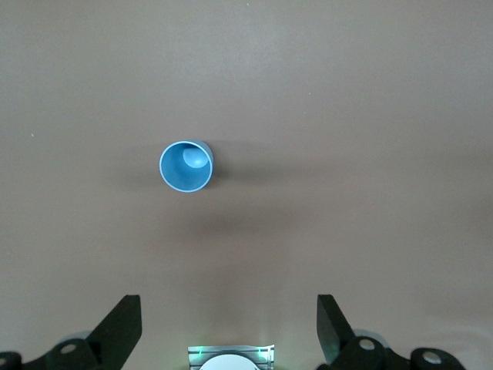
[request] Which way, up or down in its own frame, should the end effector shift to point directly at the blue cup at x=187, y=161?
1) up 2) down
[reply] 1
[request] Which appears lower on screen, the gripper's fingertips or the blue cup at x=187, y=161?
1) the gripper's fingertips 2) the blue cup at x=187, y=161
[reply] 1
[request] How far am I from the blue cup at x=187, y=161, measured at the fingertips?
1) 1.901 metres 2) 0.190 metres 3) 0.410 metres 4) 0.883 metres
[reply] 3
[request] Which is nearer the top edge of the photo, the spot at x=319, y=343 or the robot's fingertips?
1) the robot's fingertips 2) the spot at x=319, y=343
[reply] 1
